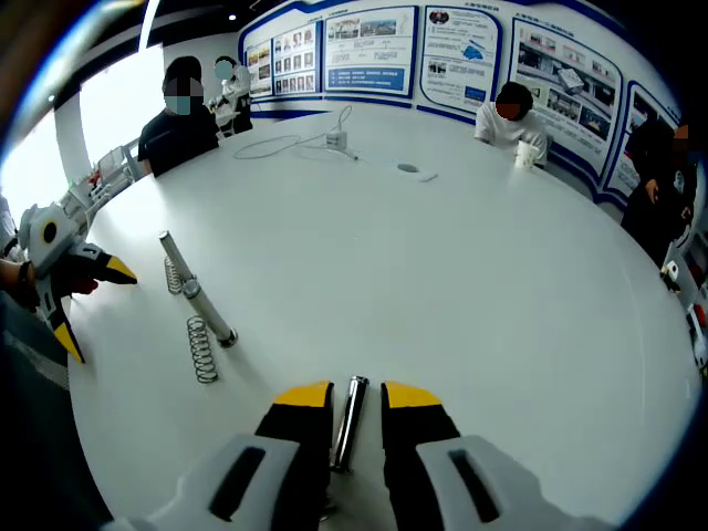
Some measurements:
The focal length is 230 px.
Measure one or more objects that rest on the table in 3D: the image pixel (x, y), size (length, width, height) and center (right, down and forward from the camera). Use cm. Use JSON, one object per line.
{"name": "shiny metal cylinder", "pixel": [226, 336], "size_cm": [1.3, 1.2, 5.7], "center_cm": [-9.0, 3.3, 12.5]}

